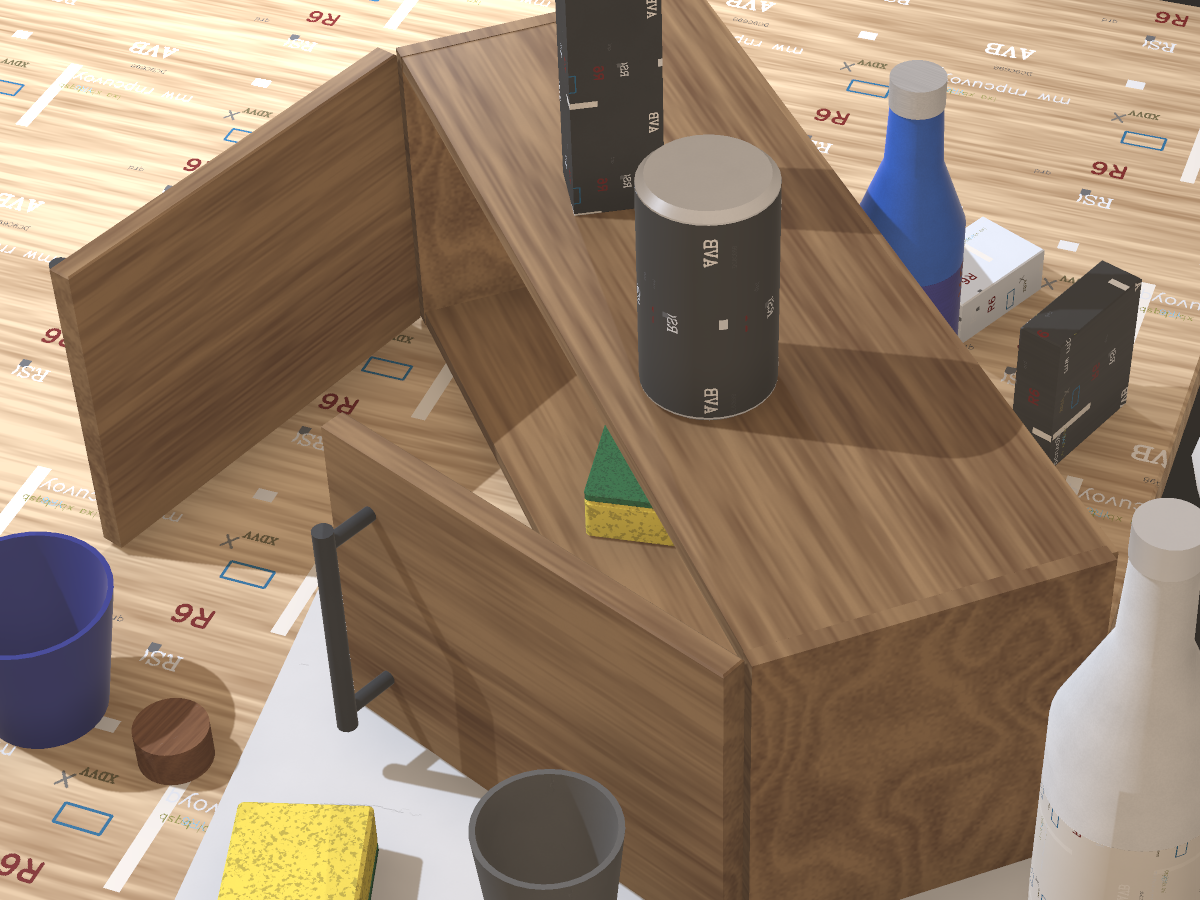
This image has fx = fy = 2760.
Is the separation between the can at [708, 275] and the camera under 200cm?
yes
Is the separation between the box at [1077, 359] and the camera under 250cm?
yes
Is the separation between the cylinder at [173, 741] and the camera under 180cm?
yes
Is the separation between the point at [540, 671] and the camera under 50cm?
no
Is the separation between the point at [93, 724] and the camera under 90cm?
no
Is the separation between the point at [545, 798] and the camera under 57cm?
no
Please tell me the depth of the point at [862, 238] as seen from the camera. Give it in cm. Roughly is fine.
about 140cm
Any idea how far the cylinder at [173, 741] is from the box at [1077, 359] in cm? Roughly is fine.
about 53cm
